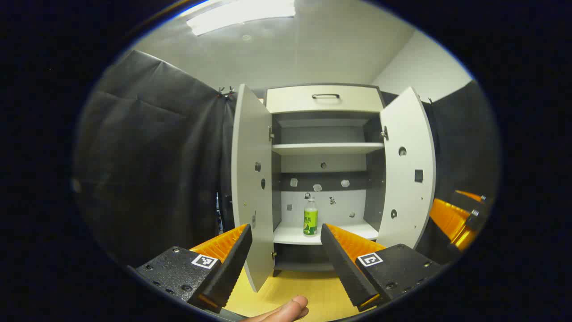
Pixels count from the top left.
- i need the depth for the closed drawer near (325, 99)
Report lengths in cm.
- 50.5 cm
- If you stretched a string from the closed drawer near (325, 99) straight to the surface at (286, 94), how long would it be (cm)?
- 16.5 cm
- Would you say the surface at (247, 64) is behind the surface at (171, 210), depth-wise, from the camera's view? (yes/no)
- yes
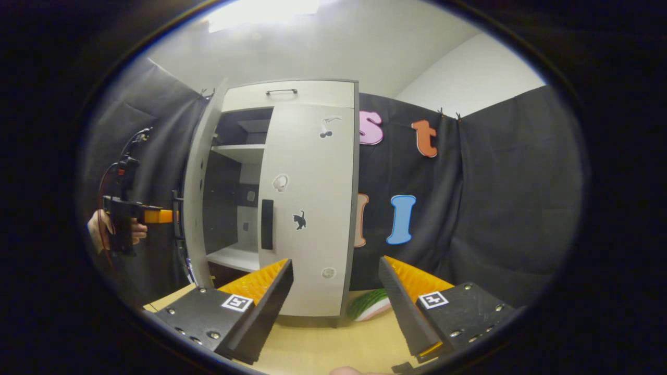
- i need the depth for the white shelves near (237, 151)
Report lengths in cm.
- 50.4 cm
- If you stretched a string from the white shelves near (237, 151) straight to the surface at (273, 76), how long would it be (cm)?
- 193.3 cm
- Would you say the surface at (273, 76) is behind the surface at (460, 254), depth-wise, from the camera's view? (yes/no)
- yes
